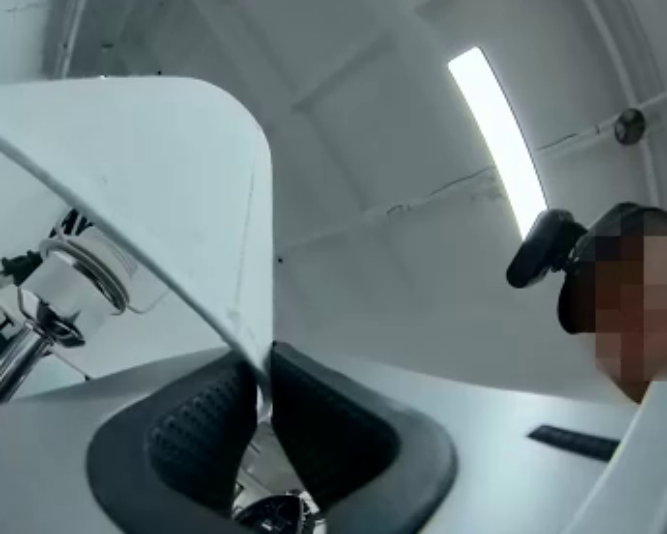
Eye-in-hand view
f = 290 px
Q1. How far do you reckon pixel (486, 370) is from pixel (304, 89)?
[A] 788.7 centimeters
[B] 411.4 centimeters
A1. B

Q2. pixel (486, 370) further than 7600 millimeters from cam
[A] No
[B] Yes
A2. A

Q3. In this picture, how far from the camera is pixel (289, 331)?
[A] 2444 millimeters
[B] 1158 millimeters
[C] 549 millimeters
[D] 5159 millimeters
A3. D

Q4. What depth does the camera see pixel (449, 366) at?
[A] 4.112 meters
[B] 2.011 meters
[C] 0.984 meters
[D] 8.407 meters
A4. A

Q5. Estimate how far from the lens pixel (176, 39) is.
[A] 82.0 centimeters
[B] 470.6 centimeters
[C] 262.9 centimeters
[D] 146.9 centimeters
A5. C

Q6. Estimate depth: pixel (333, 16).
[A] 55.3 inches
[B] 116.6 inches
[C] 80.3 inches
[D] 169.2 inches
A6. C

